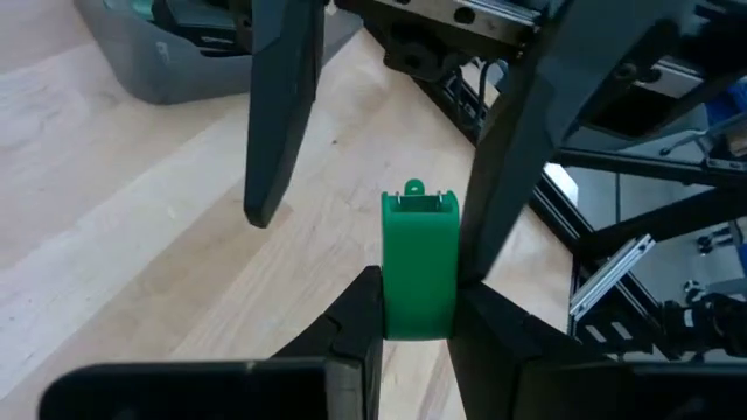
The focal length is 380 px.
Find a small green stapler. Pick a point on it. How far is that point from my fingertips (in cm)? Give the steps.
Where the fingertips would meet: pixel (411, 280), depth ≈ 11.0 cm
Small green stapler: pixel (417, 271), depth ≈ 8.7 cm
Ahead = object depth − fingertip depth = 8.7 − 11.0 = -2.3 cm
Right of the fingertips ≈ -0.1 cm
Down from the fingertips ≈ -0.6 cm
Total distance = √(ahead² + right² + down²) = √((-2.3)² + (-0.1)² + (-0.6)²) = 2.4 cm
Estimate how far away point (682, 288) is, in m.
3.130
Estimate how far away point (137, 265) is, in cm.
23.3
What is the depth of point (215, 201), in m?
0.279
